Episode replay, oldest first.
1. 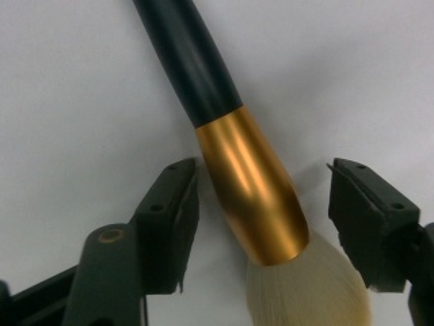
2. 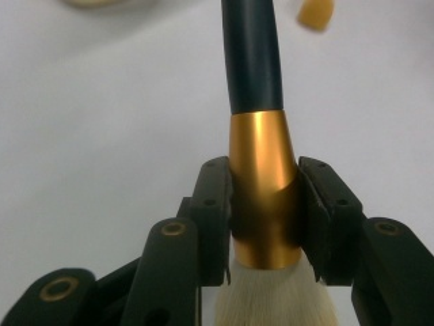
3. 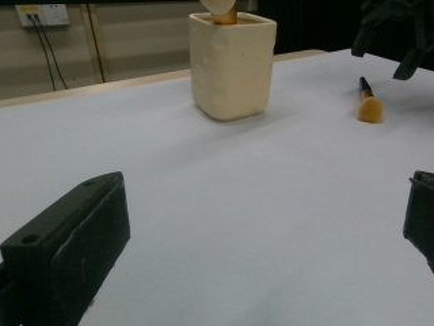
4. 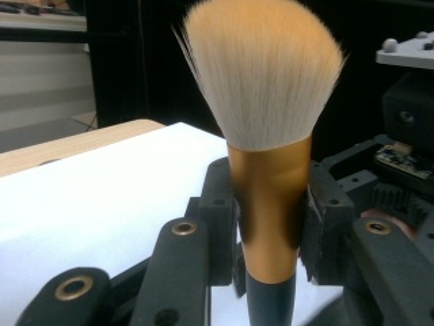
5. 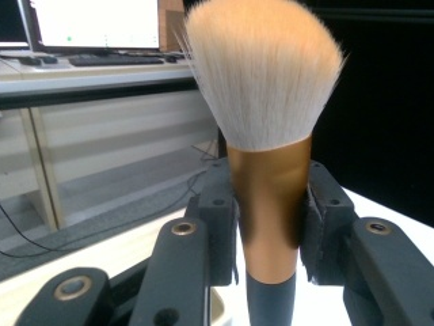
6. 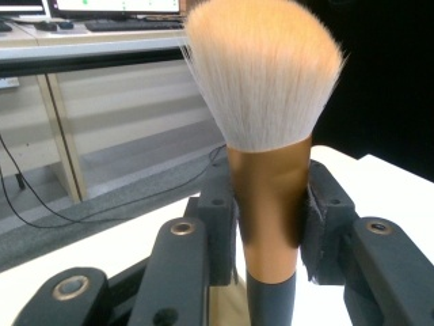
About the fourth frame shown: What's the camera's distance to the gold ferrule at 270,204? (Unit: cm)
It's about 8.4 cm away.
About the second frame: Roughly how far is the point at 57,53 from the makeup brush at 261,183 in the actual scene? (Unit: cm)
17.9 cm
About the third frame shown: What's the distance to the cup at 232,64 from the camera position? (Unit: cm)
About 31.3 cm from the camera.
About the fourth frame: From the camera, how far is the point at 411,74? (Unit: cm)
13.0 cm from the camera.
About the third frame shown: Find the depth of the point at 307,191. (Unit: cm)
About 25.2 cm.
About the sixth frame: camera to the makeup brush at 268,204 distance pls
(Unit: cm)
Roughly 8.3 cm.
